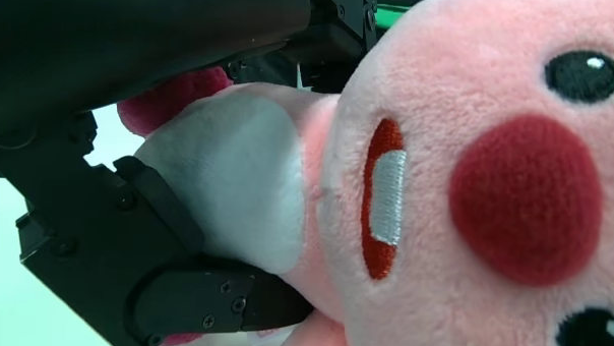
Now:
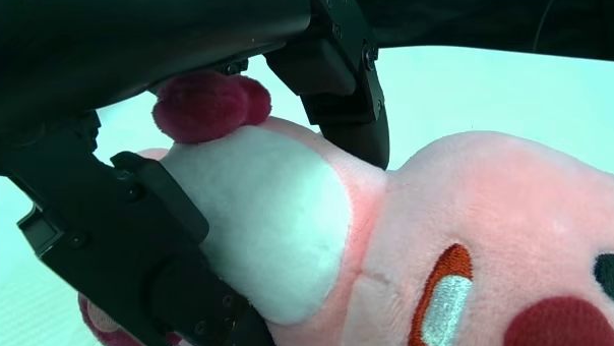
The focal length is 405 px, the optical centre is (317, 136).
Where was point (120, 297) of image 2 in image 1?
on the gripper
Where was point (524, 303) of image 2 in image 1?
moved
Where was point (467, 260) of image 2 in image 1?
moved
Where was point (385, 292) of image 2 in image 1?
moved
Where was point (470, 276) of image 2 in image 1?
moved
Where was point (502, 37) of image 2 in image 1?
out of view
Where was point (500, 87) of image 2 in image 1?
out of view
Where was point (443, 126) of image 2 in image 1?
out of view
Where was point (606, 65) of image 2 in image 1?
out of view
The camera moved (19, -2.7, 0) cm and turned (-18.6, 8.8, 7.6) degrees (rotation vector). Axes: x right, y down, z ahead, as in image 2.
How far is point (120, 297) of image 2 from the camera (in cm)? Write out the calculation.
Match in image 1: it moves with the camera, so can't triangulate
Depth by eye ~ 7.4 cm
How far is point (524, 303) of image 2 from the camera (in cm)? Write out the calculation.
Match in image 1: it moved, so can't triangulate
Depth by eye ~ 7.0 cm
